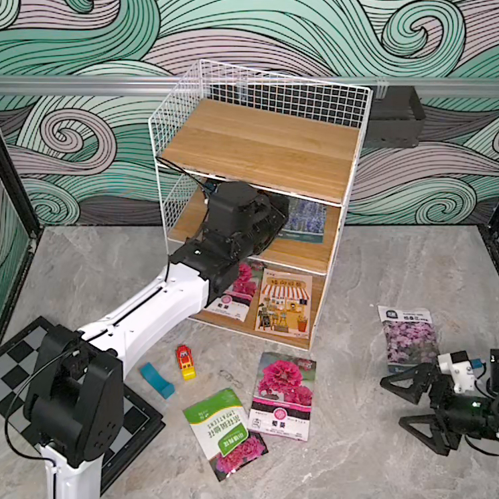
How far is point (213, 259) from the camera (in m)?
0.667
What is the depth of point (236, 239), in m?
0.674
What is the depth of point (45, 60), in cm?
95.8
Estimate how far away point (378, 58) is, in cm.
95.1
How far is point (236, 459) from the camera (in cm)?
86.0
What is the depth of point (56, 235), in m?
1.221
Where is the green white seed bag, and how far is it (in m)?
(230, 440), 0.881 m
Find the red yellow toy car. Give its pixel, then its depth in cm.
(184, 354), 97.6 cm
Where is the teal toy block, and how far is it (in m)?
(147, 370), 0.968 m
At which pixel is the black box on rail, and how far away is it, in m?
(398, 117), 0.973 m
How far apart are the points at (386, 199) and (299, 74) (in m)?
0.416
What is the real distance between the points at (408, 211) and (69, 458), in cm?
101.6
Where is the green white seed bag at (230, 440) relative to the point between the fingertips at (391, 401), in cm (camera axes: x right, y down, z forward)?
-26.5, 9.4, 8.6
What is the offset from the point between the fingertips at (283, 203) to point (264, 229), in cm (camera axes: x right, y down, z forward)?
-3.8, 5.4, -10.1
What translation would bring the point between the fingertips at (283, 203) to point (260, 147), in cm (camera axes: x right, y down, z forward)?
-4.3, -8.0, -8.0
